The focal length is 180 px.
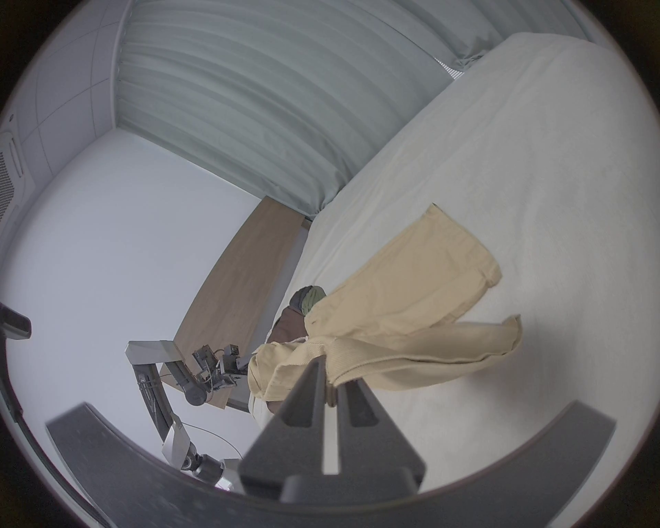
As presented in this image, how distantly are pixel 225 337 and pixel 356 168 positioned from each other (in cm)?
134.1

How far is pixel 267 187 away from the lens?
1366 mm

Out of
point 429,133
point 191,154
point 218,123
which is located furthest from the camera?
point 191,154

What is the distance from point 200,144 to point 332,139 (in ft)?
3.550

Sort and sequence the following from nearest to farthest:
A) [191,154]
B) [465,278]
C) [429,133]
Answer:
1. [465,278]
2. [429,133]
3. [191,154]

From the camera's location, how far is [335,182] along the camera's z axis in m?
1.225

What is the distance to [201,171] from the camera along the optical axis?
4.034 feet

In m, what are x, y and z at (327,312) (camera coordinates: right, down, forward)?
(-0.004, 0.129, 0.472)

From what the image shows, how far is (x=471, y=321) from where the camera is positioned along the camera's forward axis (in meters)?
0.189

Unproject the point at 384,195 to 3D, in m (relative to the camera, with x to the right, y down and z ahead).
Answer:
(0.200, -0.250, 0.598)

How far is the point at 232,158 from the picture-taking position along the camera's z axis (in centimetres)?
117.4

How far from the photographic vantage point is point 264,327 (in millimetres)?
1023

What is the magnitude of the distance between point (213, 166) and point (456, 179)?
5.388ft

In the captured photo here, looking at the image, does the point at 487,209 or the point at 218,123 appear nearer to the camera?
the point at 487,209

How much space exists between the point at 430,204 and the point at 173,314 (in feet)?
4.183

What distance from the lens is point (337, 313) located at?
0.424m

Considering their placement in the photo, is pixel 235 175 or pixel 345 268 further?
pixel 235 175

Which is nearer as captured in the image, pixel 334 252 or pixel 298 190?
pixel 334 252

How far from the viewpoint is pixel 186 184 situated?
1119mm

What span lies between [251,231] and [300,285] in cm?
63.7

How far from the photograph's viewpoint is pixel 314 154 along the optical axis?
1.081 metres

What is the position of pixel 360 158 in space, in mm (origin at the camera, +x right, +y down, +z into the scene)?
(211, -704, 1066)

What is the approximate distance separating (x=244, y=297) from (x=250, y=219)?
0.606 metres
